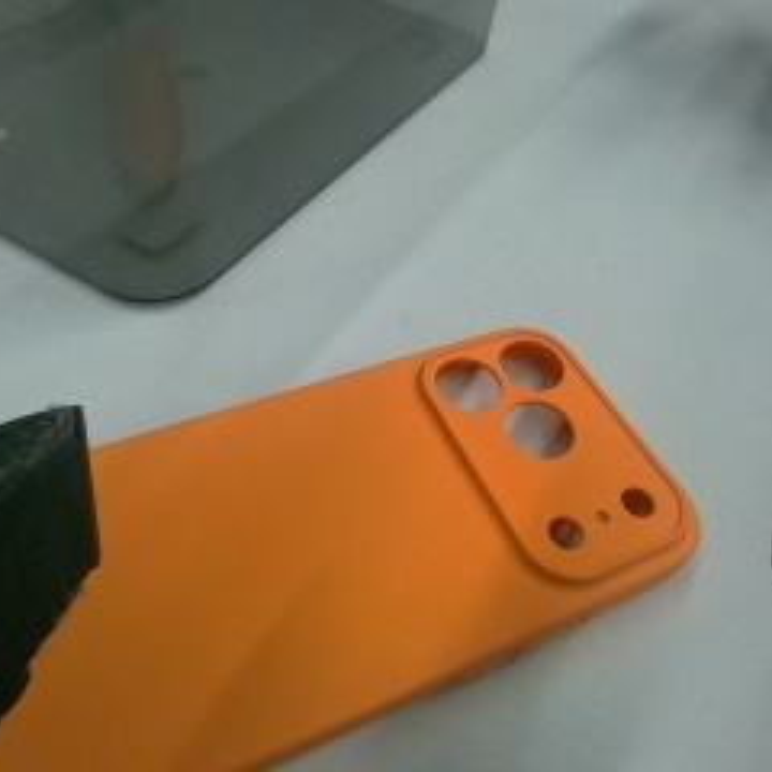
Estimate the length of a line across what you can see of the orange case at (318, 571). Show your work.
Real size ≈ 7.3 cm
Edge pixels: (268, 401), (362, 718)
Size in pixels = √((362 - 268)² + (718 - 401)²) = 331 px
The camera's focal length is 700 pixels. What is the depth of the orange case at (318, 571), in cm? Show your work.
Distance = focal length · real size / size in pixels = 700 · 7.3 / 331 = 15.4 cm
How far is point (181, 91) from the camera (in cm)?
27.1
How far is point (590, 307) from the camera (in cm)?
21.6
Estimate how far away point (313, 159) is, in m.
0.249
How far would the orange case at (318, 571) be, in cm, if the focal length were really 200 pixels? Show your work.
Distance = focal length · real size / size in pixels = 200 · 7.3 / 331 = 4.4 cm
